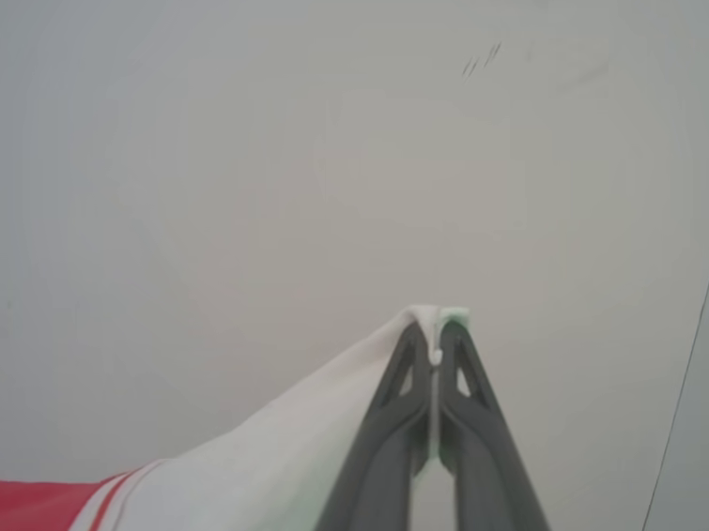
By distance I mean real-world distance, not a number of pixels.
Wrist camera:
The Euclidean distance from point 141,133 to point 310,227 measures 15.7 cm.
The camera sees point 488,146 at a depth of 34.4 cm.
In camera coordinates, point 271,169 has a depth of 38.0 cm.
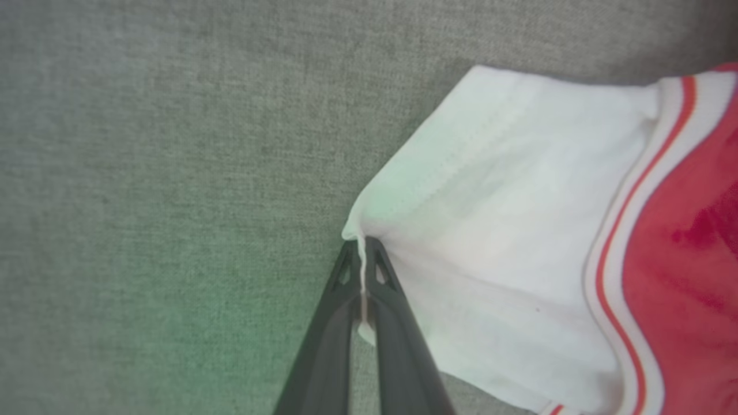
The Euclidean distance from point 69,376 to point 465,153 measures 15.0 cm.
The camera sees point 576,219 at a depth of 9.4 cm.
In camera coordinates, point 108,273 has a depth of 8.1 cm.
